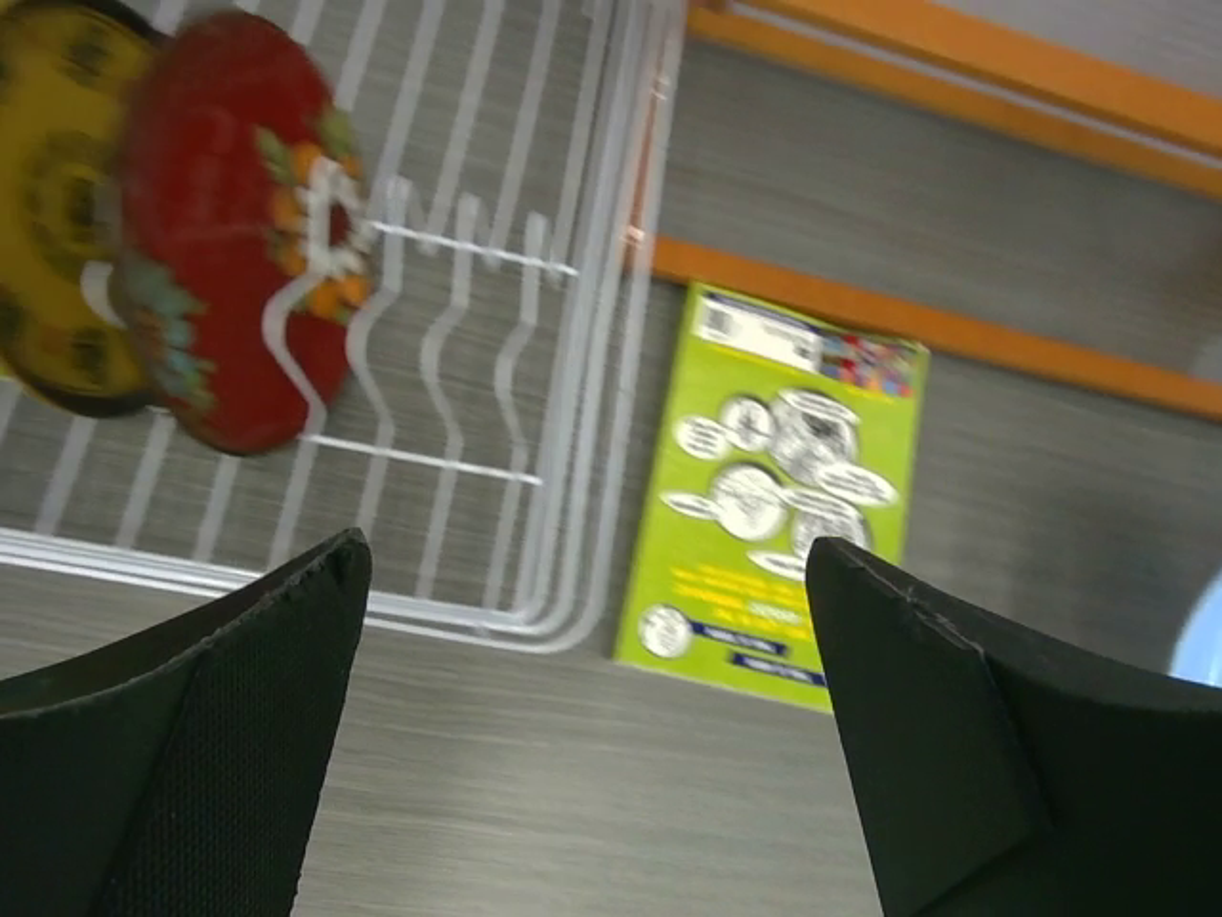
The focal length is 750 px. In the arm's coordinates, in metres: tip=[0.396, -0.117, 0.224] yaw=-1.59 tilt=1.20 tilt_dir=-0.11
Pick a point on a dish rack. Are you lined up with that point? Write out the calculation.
Dish rack: at (472, 440)
Going straight down, the gripper lands at: (492, 639)
Offset right in the image: about -0.014 m
Offset up in the image: about 0.093 m
Image right, in the arm's axes = (cos(yaw), sin(yaw)) = (cos(-1.59), sin(-1.59)) = (-0.019, -1.000)
Image up, in the arm's axes = (-sin(yaw), cos(yaw)) = (1.000, -0.019)
Move = offset right * image right + offset up * image up = -0.014 * (-0.019, -1.000) + 0.093 * (1.000, -0.019) = (0.093, 0.012) m
Target = tip + move = (0.396, -0.117) + (0.093, 0.012) = (0.489, -0.105) m
Distance to move = sqrt(0.093^2 + 0.012^2) = 0.094 m
Lined up (within 0.02 m)? 0.094 >= 0.02, so no
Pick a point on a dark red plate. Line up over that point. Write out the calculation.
Dark red plate: at (231, 128)
Going straight down, the gripper lands at: (492, 639)
Offset right in the image: about -0.110 m
Offset up in the image: about 0.165 m
Image right, in the arm's axes = (cos(yaw), sin(yaw)) = (cos(-1.59), sin(-1.59)) = (-0.019, -1.000)
Image up, in the arm's axes = (-sin(yaw), cos(yaw)) = (1.000, -0.019)
Move = offset right * image right + offset up * image up = -0.110 * (-0.019, -1.000) + 0.165 * (1.000, -0.019) = (0.167, 0.107) m
Target = tip + move = (0.396, -0.117) + (0.167, 0.107) = (0.563, -0.010) m
Distance to move = sqrt(0.167^2 + 0.107^2) = 0.198 m
Lined up before the move (within 0.02 m)? 0.198 >= 0.02, so no
